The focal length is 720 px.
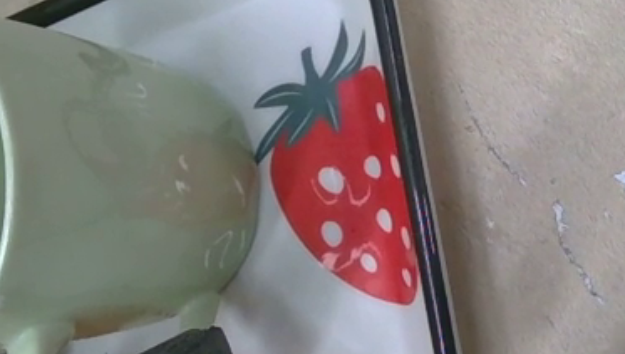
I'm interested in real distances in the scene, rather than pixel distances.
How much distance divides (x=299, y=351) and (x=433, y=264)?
0.206 ft

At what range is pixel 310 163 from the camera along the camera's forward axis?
23.3 cm

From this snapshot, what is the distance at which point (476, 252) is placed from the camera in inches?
7.97

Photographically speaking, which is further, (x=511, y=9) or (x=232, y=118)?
(x=232, y=118)

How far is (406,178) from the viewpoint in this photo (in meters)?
0.197

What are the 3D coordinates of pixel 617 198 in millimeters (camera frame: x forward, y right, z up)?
(180, 80, -5)

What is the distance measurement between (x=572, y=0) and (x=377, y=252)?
91 millimetres

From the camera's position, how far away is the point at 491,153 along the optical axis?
0.202 m

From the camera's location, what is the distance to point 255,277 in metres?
0.243

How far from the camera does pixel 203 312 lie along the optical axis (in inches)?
9.02

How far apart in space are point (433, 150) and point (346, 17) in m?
0.049

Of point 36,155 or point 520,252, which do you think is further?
point 520,252

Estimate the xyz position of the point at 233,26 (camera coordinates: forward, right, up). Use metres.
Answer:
(0.252, -0.024, 0.049)

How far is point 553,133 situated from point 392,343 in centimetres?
7.8

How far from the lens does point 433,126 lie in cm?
21.3

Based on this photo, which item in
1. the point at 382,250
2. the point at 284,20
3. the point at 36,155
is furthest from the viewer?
the point at 284,20

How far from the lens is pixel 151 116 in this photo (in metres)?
0.211

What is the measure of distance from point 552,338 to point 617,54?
0.079 m

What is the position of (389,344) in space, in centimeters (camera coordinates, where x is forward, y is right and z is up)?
(21.3, 2.3, -5.0)

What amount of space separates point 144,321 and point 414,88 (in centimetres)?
10.5

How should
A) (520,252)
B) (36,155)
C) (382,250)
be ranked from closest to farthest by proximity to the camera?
(36,155)
(520,252)
(382,250)

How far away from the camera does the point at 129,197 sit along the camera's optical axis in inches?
7.70
